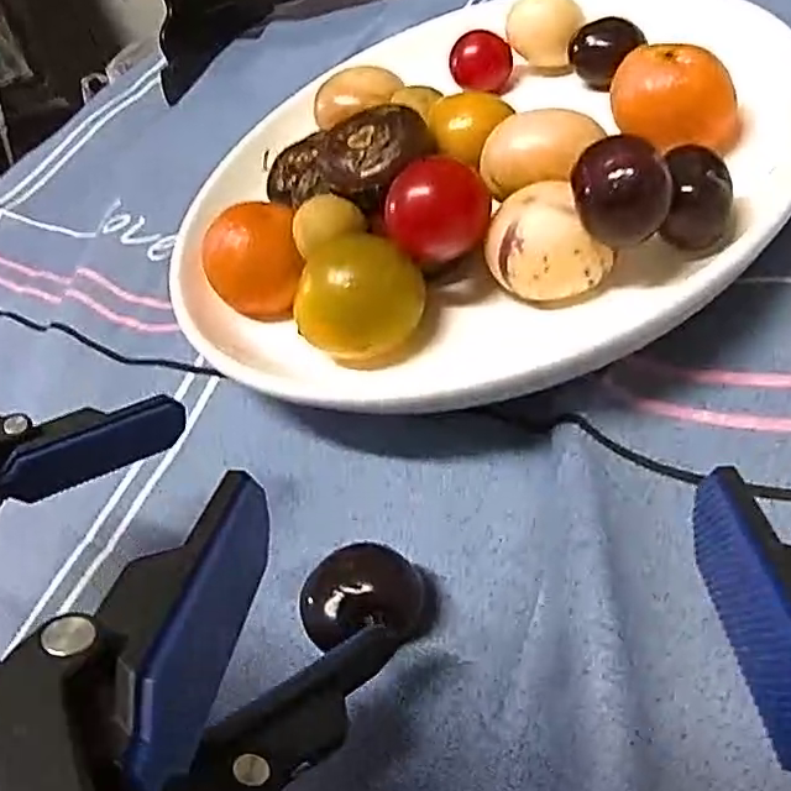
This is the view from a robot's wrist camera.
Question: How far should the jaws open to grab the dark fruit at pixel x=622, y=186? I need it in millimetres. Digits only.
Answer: 27

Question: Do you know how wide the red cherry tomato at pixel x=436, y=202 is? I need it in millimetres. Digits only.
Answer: 33

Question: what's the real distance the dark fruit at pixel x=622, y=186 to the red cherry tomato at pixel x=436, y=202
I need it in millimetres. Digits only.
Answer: 56

